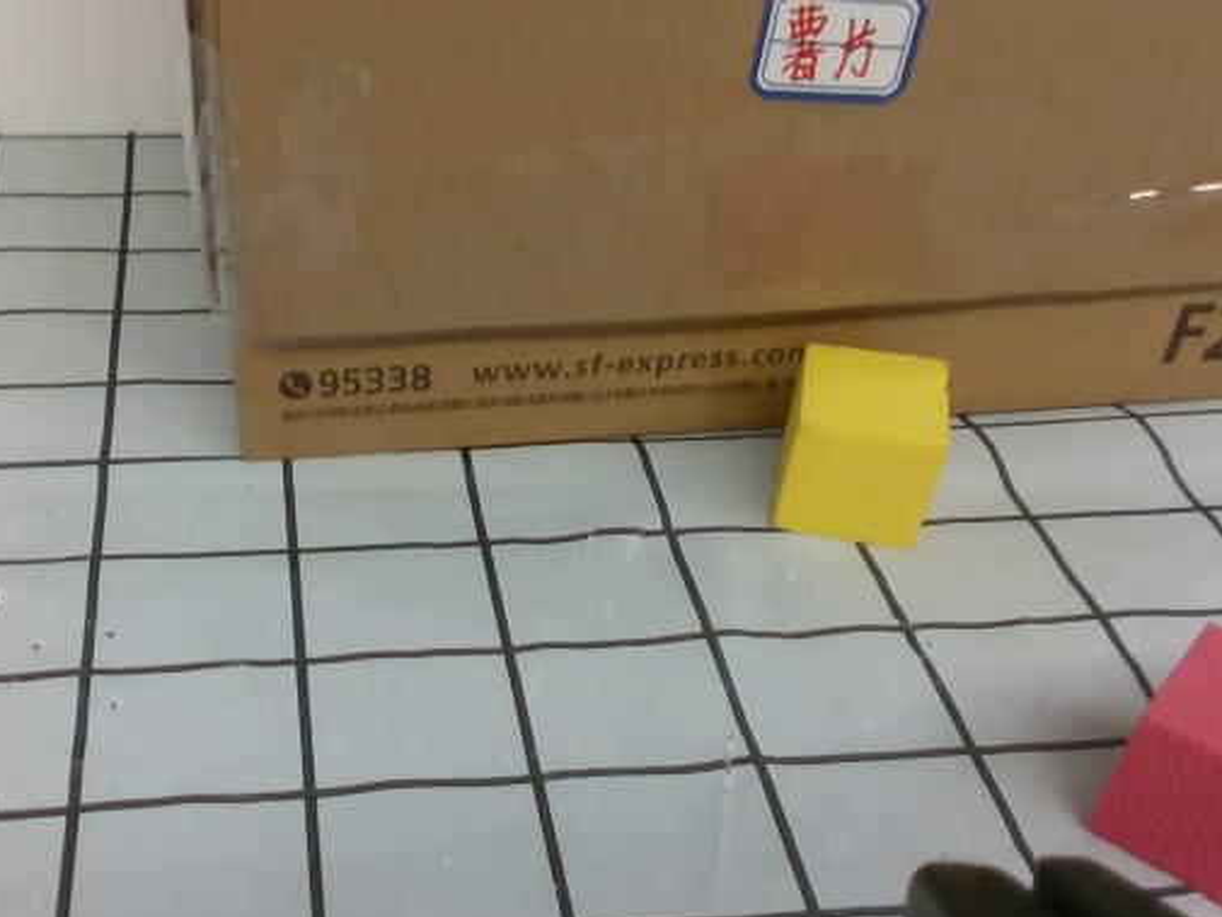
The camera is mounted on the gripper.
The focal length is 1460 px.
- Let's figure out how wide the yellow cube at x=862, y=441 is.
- 1.5 in
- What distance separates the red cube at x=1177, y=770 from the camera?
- 11.2 in
